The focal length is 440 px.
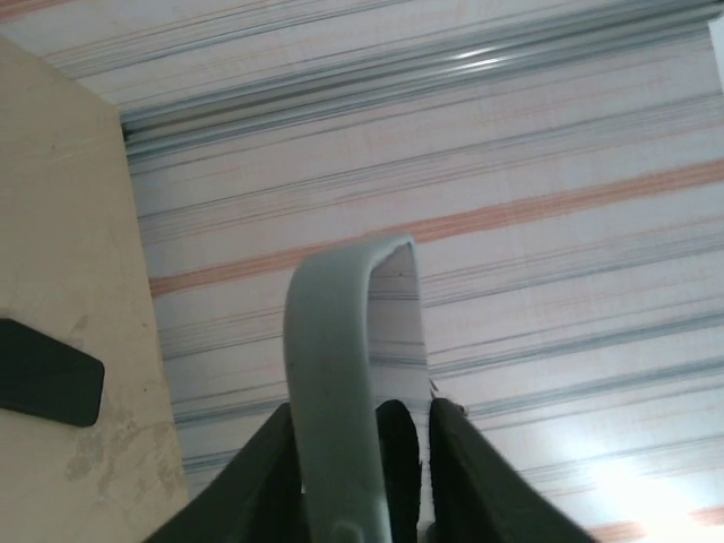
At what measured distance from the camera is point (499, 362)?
703mm

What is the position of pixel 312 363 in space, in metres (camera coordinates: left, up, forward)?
(0.007, -0.015, 0.070)

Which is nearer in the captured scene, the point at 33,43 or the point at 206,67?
the point at 33,43

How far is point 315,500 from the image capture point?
70mm

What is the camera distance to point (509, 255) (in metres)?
0.71

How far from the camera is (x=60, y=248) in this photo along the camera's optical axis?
489 mm

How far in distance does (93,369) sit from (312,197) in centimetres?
39.5

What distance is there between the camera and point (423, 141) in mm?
715

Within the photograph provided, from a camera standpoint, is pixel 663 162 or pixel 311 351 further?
pixel 663 162

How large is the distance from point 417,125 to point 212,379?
53.5 cm

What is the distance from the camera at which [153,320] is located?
0.65m

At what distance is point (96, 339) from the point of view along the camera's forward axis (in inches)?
20.44

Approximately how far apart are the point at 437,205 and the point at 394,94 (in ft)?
0.63

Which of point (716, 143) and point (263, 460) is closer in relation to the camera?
point (263, 460)

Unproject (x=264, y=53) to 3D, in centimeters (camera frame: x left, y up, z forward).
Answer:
(12.8, 29.6, 60.3)

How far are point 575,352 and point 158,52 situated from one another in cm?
73.8

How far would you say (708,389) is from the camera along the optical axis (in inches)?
27.01
